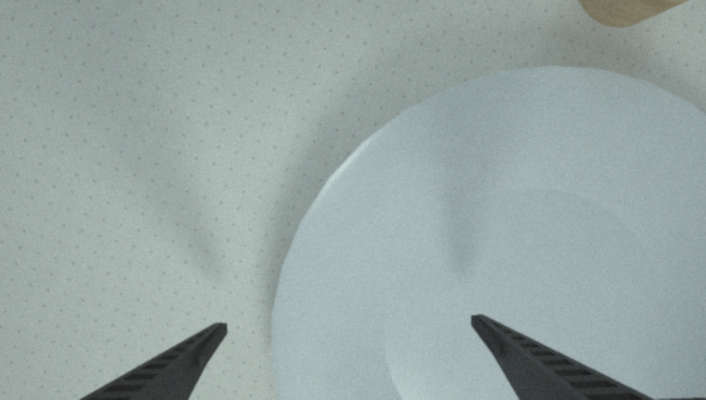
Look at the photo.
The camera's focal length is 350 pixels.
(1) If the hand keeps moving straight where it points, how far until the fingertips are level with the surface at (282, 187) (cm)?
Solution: Around 1.7 centimetres forward.
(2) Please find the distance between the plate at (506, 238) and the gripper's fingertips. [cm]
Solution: Around 8.3 centimetres, I'd say.
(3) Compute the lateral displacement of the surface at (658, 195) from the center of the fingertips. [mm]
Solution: 141 millimetres to the right, more or less.
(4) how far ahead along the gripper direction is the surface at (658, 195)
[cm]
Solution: Still 1.1 centimetres.
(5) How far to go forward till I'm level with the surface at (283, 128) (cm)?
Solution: Looks like 1.7 centimetres.
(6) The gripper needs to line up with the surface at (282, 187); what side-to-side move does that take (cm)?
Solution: It's 3.1 centimetres to the left.
